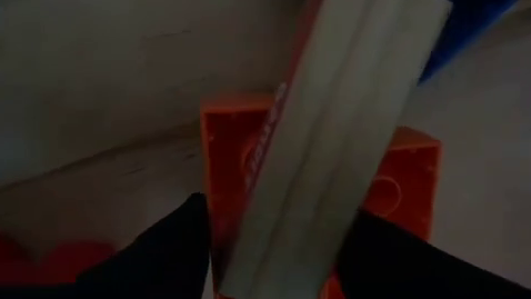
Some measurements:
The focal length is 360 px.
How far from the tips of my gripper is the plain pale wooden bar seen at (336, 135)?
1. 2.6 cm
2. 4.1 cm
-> 2
